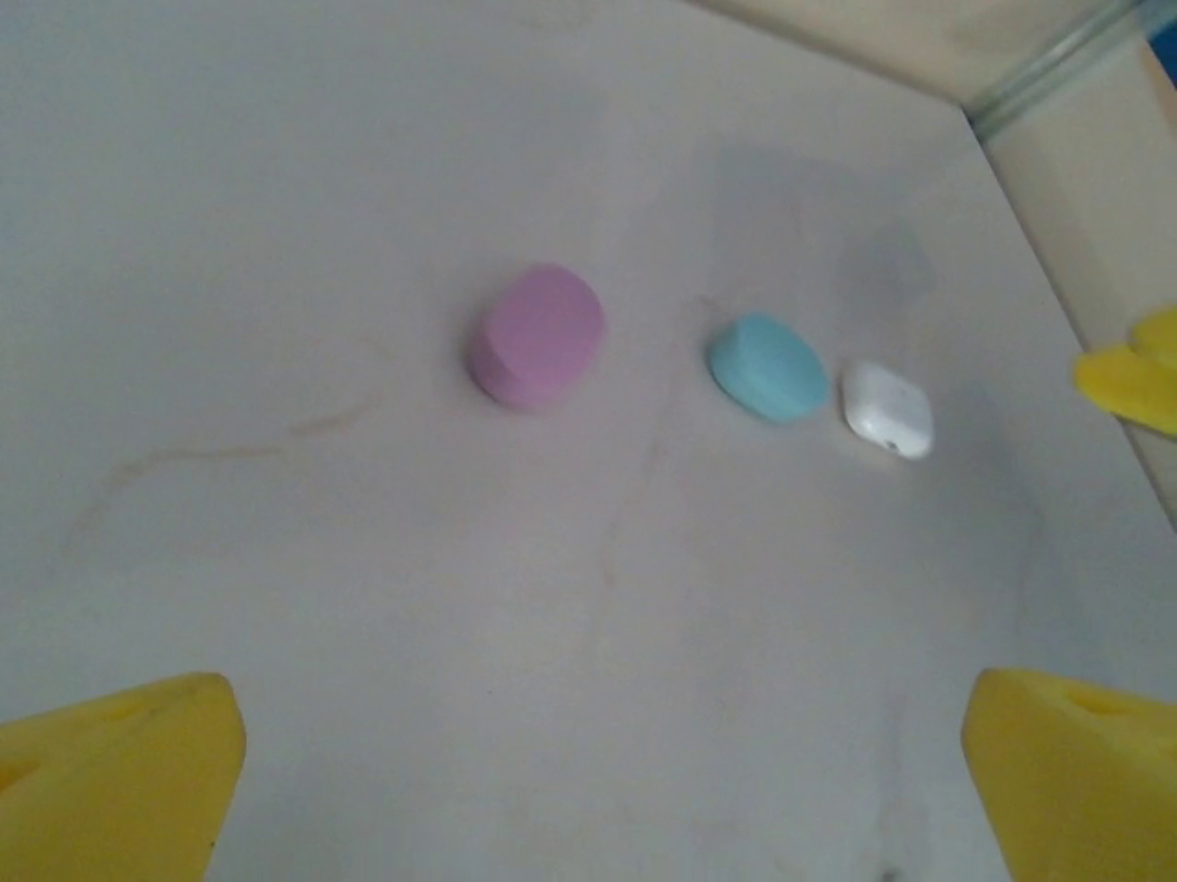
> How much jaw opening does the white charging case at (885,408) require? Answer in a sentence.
Side to side, the width of the white charging case at (885,408) is about 5.8 cm.
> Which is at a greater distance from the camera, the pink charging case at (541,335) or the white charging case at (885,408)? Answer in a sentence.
Comparing the white charging case at (885,408) and the pink charging case at (541,335), the more distant object is the white charging case.
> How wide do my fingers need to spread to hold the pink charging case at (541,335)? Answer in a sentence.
A grasp on the pink charging case at (541,335) requires a jaw opening of about 4.0 cm.
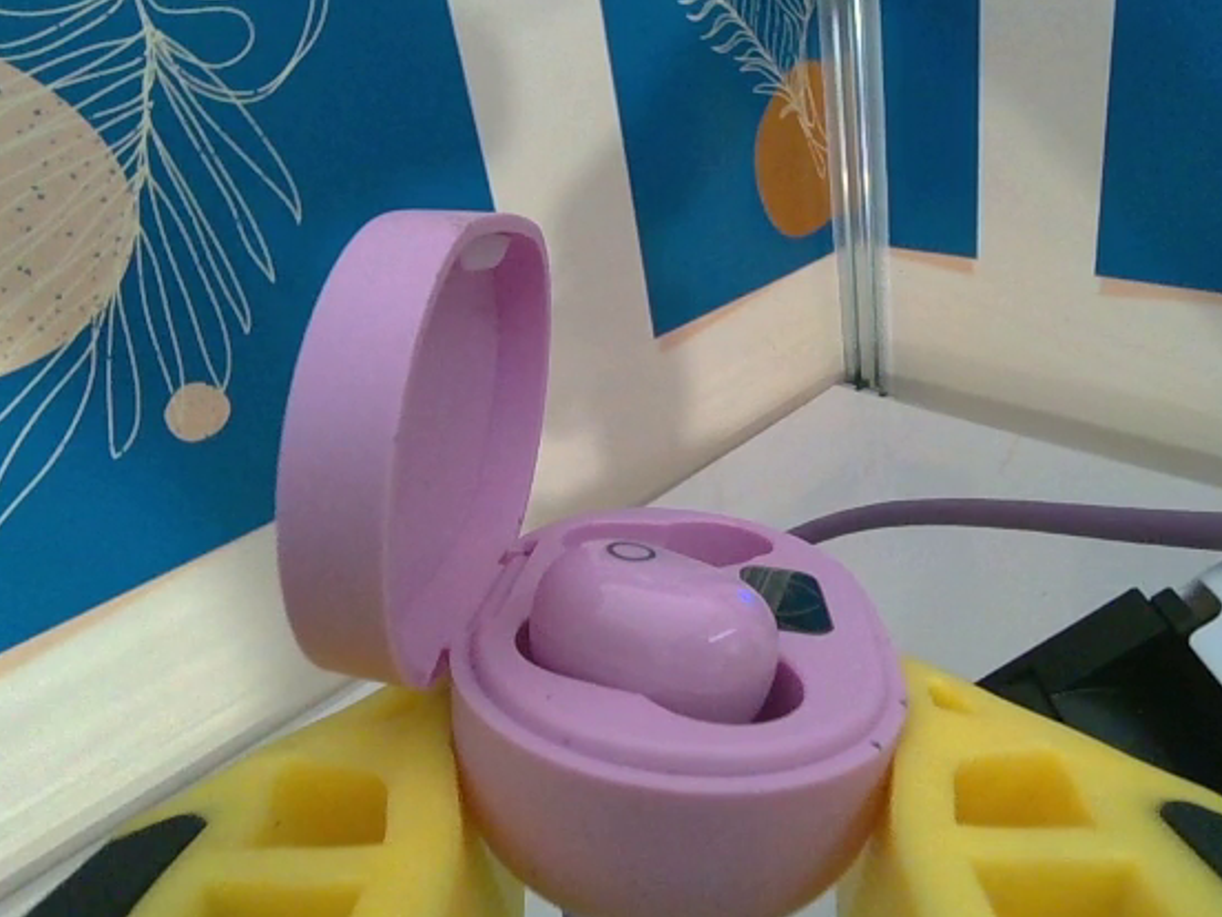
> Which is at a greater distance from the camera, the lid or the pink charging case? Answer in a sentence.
Comparing the pink charging case and the lid, the more distant object is the lid.
